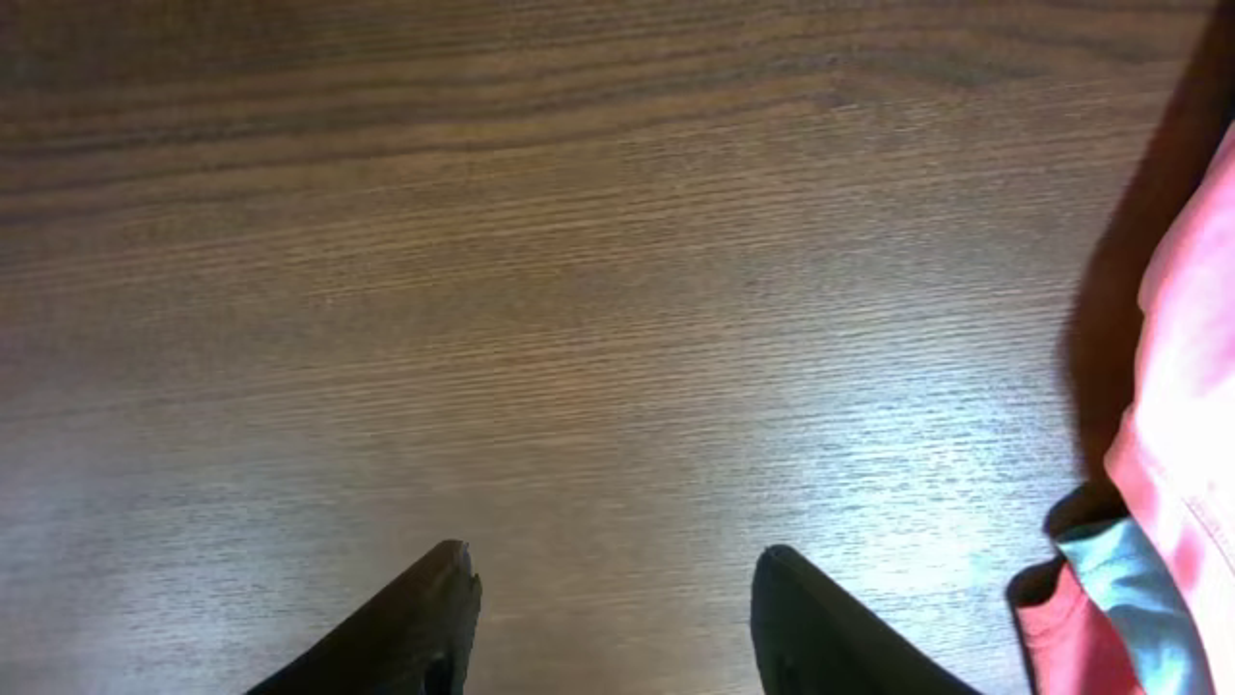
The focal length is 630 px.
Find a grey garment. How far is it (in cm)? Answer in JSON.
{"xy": [1108, 551], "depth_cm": 22.9}
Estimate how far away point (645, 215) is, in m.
0.208
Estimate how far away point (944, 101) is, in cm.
19.8
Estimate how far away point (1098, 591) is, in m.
0.237
